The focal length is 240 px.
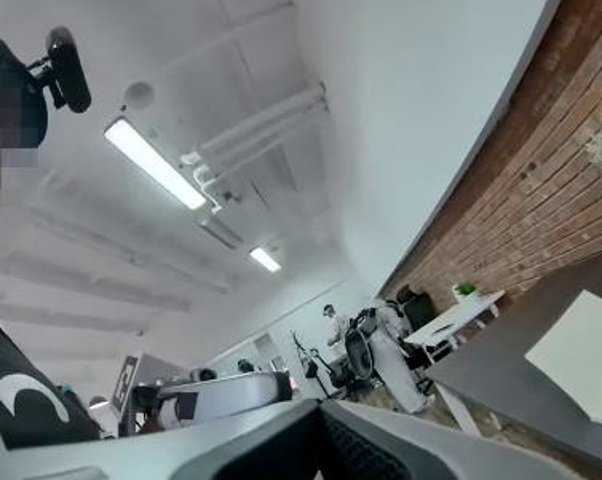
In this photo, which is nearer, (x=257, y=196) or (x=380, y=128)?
(x=380, y=128)

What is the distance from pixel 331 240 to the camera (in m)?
5.30

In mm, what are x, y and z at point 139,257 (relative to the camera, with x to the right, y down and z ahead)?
(-2275, 174, 3128)

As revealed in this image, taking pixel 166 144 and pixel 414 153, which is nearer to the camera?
pixel 414 153

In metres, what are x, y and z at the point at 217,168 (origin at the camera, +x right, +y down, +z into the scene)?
(-0.705, -0.623, 2.050)

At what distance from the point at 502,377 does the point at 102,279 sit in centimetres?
451.5

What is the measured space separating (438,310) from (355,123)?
2038 mm

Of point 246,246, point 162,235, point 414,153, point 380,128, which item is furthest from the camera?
point 246,246

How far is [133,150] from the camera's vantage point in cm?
161.5

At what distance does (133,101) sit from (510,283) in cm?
260.3

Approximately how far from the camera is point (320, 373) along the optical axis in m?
4.17

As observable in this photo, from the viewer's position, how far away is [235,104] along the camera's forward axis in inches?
83.52

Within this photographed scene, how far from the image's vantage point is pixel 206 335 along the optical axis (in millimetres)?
4762

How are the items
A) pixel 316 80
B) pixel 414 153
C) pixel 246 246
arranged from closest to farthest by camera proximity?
pixel 414 153, pixel 316 80, pixel 246 246

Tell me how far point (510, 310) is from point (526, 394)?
0.71 m

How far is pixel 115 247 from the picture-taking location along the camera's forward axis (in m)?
2.73

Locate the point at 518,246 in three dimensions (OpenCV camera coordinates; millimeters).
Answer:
(1095, -15, 970)

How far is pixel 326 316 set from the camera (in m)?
4.72

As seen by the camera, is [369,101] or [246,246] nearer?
[369,101]

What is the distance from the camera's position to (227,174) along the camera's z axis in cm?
213.4

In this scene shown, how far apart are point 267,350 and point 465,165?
4.75 meters

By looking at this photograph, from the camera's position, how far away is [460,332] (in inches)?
50.42

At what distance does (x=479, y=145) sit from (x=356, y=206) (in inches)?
76.54
